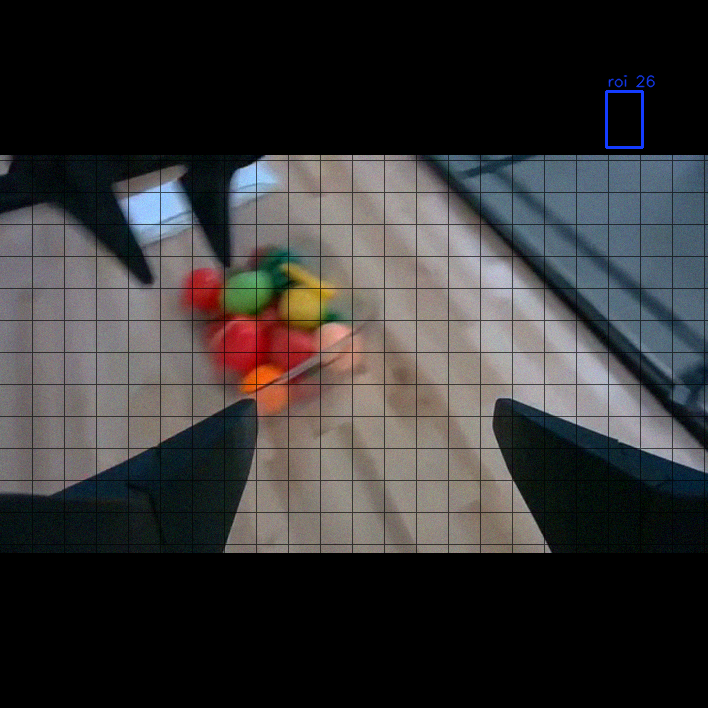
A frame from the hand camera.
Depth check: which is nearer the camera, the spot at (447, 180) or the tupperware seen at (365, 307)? tupperware seen at (365, 307)
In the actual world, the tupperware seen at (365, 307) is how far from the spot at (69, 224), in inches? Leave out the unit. 19.6
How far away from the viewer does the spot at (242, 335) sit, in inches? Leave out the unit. 15.1
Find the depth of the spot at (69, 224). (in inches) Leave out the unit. 22.3
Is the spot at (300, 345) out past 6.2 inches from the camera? Yes
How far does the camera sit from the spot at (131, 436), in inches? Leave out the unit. 15.4
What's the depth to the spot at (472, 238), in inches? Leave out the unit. 21.0
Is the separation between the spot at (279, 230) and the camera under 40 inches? Yes
